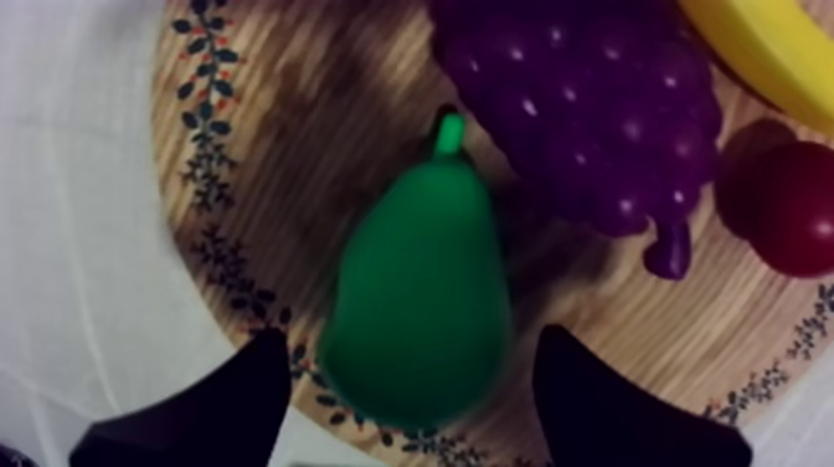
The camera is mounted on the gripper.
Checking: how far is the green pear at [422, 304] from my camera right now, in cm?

12.2 centimeters

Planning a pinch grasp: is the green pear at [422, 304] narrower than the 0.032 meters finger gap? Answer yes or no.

No

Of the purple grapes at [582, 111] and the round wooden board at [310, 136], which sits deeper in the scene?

The round wooden board

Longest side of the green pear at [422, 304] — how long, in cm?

8.0 centimeters

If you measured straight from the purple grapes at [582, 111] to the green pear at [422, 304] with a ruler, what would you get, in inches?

2.4 inches

